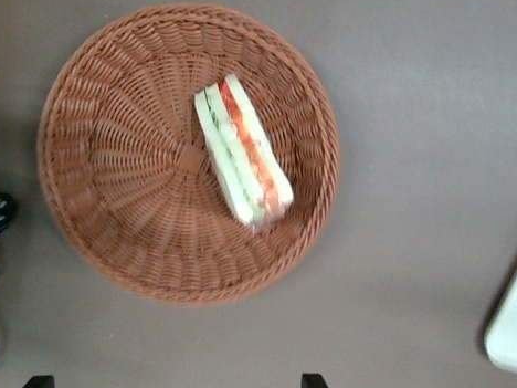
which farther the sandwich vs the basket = the basket
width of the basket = 0.288 m
